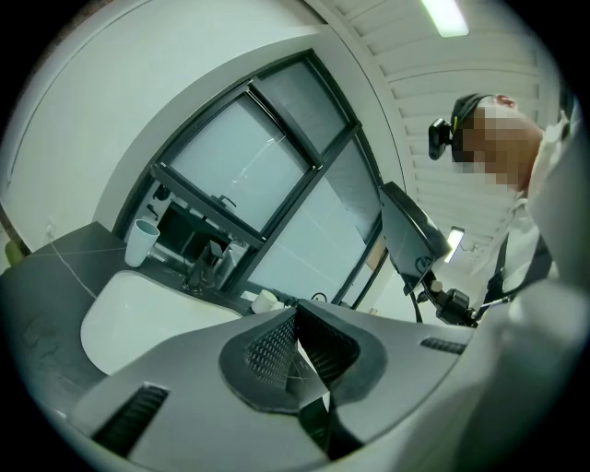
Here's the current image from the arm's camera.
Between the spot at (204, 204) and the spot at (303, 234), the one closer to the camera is the spot at (204, 204).
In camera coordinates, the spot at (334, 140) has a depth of 124.5 centimeters.
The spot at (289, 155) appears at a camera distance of 103.0 centimeters.
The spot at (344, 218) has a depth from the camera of 162.6 centimeters.
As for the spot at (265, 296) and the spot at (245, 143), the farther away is the spot at (245, 143).
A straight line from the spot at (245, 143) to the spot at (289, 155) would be 35.9 centimeters long.
